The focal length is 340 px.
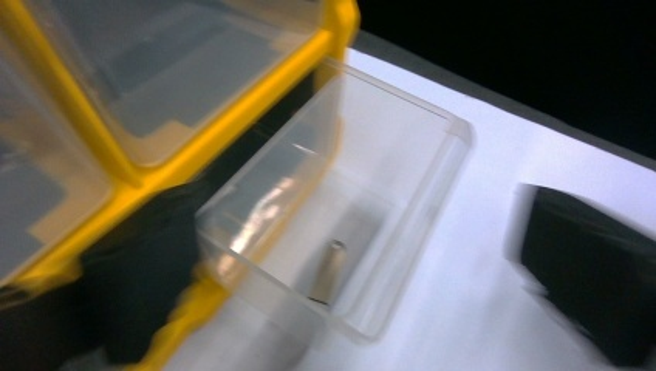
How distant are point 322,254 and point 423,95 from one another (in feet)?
0.648

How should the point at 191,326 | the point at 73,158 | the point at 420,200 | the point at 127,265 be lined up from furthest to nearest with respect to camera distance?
the point at 191,326 > the point at 420,200 > the point at 73,158 > the point at 127,265

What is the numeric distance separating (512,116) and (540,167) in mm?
62

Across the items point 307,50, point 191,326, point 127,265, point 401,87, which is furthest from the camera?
point 401,87

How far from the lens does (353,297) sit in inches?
8.48

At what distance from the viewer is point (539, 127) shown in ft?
1.042

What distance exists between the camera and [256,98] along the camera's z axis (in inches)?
5.71

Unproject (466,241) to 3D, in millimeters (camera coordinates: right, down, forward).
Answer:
(101, 41, 244)

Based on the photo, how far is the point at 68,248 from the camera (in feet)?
0.332

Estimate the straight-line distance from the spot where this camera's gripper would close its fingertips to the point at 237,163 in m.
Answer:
0.067

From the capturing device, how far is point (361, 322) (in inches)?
4.39

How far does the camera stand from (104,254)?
6.0 cm

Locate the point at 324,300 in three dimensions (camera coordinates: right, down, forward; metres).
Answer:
(-0.003, 0.073, 0.213)

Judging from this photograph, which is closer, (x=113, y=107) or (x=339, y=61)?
(x=113, y=107)

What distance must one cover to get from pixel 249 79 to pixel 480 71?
2.961 feet

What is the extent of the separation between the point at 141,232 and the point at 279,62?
109mm

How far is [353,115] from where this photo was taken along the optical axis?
0.211 m

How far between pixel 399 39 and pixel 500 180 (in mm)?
881

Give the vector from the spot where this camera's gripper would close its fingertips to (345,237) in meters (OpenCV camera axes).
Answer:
(0.003, 0.029, 0.127)

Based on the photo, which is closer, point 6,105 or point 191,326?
point 6,105

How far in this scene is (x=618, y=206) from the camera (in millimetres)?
271

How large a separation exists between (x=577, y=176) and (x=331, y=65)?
244 mm

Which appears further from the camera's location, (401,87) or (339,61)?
(401,87)

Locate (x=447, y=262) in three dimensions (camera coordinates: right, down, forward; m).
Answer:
(0.084, 0.053, 0.235)

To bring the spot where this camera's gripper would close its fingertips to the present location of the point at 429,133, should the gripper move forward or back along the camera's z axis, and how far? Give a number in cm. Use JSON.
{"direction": "forward", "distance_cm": 7.1}

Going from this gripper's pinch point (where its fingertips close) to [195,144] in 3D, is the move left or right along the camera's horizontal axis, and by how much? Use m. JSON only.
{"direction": "left", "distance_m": 0.060}

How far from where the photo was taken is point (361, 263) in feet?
0.755
